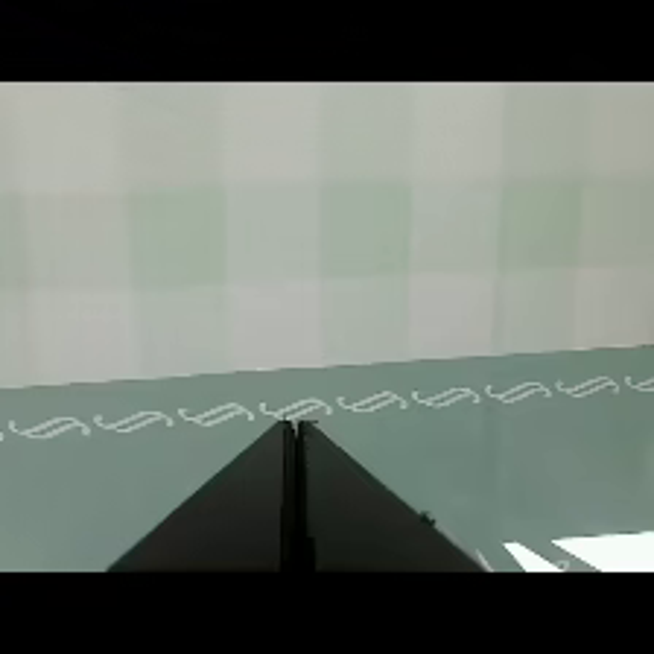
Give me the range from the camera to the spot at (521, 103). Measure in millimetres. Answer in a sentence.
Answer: From the lens, the spot at (521, 103) is about 294 mm away.
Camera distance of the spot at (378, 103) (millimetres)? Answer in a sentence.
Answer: The depth of the spot at (378, 103) is 285 mm.
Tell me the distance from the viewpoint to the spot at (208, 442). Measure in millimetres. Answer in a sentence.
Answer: The distance between the camera and the spot at (208, 442) comes out to 310 mm.
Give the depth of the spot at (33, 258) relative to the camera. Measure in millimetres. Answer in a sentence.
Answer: The estimated depth of the spot at (33, 258) from the camera is 279 mm.
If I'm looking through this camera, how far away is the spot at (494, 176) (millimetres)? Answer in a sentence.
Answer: The camera sees the spot at (494, 176) at a depth of 301 mm.
